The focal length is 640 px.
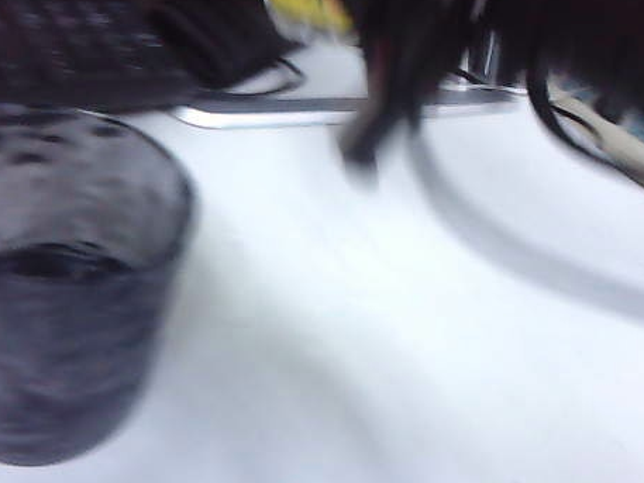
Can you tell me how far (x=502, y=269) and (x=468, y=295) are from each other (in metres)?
0.041

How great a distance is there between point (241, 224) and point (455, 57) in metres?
0.184

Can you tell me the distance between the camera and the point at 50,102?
1.098 ft

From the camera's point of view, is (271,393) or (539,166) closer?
(271,393)

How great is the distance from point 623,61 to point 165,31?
0.304m

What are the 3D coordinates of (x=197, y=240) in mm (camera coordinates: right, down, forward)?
(-62, -1, 320)

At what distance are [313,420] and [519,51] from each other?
16.5 centimetres

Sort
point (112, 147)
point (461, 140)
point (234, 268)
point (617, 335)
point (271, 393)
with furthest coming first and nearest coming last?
1. point (461, 140)
2. point (617, 335)
3. point (234, 268)
4. point (271, 393)
5. point (112, 147)

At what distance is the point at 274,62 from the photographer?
45.3cm

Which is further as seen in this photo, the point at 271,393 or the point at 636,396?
the point at 636,396

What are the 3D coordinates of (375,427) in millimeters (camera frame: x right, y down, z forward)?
(23, 81, 273)

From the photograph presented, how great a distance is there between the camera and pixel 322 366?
288mm

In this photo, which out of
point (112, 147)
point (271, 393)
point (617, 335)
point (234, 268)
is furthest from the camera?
point (617, 335)

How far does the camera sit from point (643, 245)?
465 mm

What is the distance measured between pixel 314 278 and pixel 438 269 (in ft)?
0.266

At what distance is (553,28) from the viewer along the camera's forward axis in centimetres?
17.3

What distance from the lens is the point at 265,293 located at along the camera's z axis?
308 millimetres

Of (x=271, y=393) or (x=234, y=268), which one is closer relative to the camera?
(x=271, y=393)

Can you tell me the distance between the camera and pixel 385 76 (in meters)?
0.173

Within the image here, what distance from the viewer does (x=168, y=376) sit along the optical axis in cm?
25.9

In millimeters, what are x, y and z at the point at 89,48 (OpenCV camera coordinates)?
(-130, -108, 368)

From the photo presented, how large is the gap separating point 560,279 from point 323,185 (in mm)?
160

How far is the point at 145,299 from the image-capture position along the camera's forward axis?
0.530 feet
